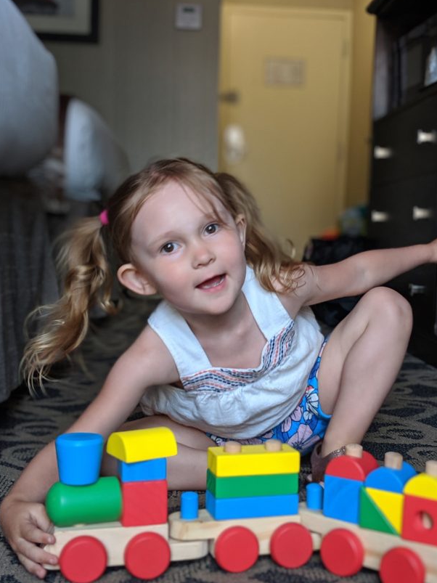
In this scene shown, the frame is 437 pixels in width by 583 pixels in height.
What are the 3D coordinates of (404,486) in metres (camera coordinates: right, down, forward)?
(0.18, 0.19, 0.70)

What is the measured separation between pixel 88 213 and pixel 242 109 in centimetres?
292

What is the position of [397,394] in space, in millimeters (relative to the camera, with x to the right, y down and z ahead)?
(393, 227, 1558)

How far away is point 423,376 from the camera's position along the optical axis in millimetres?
1736

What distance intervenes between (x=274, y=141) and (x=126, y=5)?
1.81 meters

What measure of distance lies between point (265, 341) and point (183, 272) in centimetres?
20

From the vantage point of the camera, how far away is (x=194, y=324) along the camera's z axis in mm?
1004

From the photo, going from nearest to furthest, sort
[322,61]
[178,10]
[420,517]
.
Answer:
[420,517] → [178,10] → [322,61]

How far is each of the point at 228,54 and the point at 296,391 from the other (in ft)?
14.7

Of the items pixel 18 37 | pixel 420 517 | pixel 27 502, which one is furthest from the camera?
pixel 18 37

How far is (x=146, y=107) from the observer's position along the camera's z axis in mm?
3718

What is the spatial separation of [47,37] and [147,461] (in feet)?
10.9

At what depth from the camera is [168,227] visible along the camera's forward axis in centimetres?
90

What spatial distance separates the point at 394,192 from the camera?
2.18 meters

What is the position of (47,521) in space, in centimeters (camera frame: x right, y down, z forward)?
(-19, 25, 79)

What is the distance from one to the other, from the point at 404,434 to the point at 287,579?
1.90 ft

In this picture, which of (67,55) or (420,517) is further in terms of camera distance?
(67,55)

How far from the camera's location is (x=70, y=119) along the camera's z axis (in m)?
2.47

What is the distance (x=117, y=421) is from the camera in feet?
2.95

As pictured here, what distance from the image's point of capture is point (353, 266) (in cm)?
107

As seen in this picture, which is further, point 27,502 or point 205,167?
point 205,167

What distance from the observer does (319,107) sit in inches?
202

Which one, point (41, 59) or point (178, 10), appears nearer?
point (41, 59)
